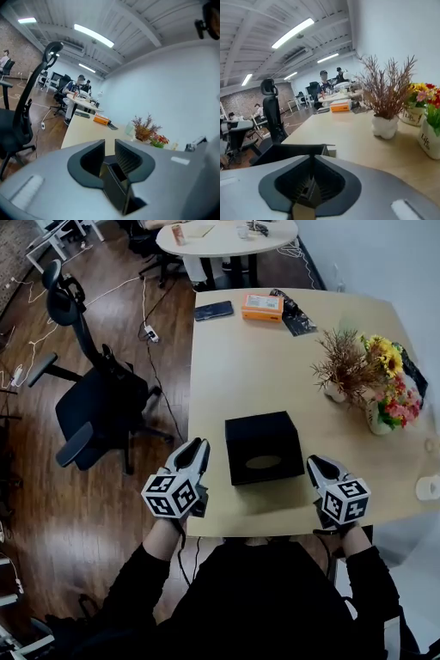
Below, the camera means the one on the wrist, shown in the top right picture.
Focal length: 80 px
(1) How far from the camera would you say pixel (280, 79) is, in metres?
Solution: About 4.75 metres.
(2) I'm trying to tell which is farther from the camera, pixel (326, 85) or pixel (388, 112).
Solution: Pixel (326, 85).
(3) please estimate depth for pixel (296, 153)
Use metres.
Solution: About 0.23 metres.
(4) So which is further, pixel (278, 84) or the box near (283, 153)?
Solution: Pixel (278, 84).
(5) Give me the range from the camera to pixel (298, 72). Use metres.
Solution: About 5.14 metres.
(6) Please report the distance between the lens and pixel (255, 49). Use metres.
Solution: About 1.74 metres.
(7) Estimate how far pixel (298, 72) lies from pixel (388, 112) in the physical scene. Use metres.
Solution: About 6.02 metres.
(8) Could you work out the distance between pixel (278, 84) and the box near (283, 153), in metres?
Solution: About 5.90 metres.
